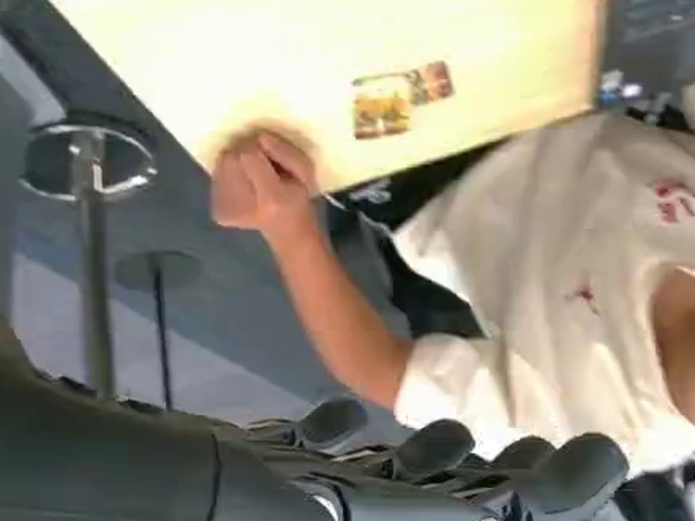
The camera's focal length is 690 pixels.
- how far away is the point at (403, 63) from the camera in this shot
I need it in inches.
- 23.3 in.
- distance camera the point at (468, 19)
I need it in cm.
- 55.9 cm.
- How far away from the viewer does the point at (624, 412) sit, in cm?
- 72.2 cm.
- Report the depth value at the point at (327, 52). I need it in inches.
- 22.1 in.
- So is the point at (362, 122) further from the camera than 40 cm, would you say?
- Yes.
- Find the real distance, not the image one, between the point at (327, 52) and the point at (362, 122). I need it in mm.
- 100 mm.
